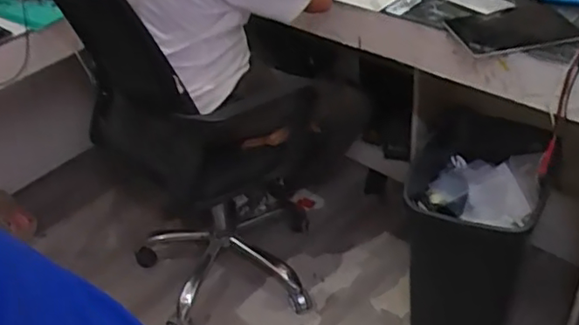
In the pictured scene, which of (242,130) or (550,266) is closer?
(242,130)

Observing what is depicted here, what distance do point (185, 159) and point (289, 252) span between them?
0.74 meters

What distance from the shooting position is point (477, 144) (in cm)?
168.4

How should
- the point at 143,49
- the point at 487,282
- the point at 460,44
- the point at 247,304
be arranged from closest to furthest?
1. the point at 143,49
2. the point at 460,44
3. the point at 487,282
4. the point at 247,304

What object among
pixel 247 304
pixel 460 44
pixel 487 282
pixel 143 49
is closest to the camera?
pixel 143 49

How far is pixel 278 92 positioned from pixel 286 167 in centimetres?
20.0

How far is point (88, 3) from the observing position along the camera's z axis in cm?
122.6

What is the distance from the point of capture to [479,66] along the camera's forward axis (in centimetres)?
136.9

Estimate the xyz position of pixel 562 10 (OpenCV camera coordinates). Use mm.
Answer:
(643, -356, 1448)

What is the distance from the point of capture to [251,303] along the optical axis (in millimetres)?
1893

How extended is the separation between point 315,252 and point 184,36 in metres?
0.88

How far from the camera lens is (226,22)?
1507 millimetres

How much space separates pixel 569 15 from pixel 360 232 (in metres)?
0.93

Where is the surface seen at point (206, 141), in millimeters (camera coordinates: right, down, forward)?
(-190, -49, 1384)

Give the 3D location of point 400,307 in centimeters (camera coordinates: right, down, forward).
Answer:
(31.9, 41.6, 176.0)

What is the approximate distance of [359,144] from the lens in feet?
7.21

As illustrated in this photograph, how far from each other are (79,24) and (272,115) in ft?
1.63

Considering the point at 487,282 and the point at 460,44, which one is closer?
the point at 460,44

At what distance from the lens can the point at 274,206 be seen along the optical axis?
6.682 feet

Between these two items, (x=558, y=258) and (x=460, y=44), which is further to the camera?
(x=558, y=258)

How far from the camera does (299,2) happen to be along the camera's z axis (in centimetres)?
149.9

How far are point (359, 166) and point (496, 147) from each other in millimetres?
664

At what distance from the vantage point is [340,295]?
1.86m
